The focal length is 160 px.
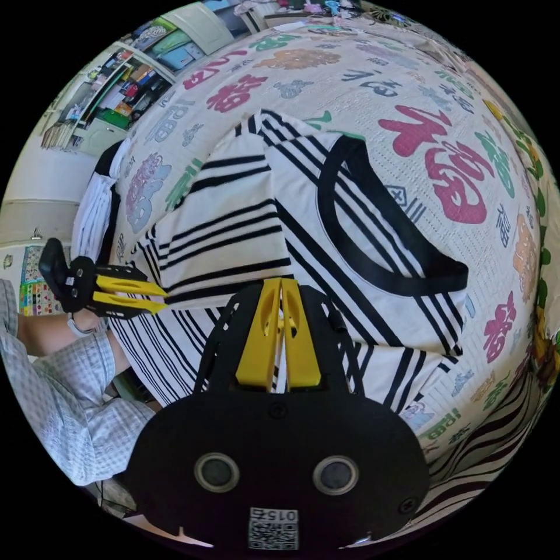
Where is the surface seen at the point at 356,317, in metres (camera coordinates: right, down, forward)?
(0.086, 0.036, 0.177)

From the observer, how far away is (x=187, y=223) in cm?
21.1

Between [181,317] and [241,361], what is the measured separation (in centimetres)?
23.1

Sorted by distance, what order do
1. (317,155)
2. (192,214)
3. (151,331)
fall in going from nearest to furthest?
1. (317,155)
2. (192,214)
3. (151,331)

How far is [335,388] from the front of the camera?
5.5cm

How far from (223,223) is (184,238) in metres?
0.073

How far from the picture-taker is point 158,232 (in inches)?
9.17

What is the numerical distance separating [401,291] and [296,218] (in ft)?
0.482

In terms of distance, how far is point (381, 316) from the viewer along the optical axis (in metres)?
0.169

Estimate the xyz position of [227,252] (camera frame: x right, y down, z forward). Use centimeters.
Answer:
(-7.0, -4.3, 20.0)

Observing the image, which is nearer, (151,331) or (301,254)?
(301,254)

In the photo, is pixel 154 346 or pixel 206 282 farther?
pixel 154 346

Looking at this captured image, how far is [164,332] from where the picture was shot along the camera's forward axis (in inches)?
10.27

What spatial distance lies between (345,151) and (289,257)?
147 mm

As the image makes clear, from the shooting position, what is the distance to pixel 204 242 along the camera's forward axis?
207 millimetres

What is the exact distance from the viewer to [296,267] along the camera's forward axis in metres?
0.185

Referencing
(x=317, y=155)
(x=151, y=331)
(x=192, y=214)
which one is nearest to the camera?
(x=317, y=155)

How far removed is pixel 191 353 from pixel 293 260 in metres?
0.232

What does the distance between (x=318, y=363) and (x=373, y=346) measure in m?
0.151

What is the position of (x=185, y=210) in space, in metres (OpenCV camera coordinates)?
(-0.147, -0.114, 0.208)

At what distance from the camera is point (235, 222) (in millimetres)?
194

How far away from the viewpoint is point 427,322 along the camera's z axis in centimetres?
15.6

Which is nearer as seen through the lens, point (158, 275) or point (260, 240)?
point (260, 240)
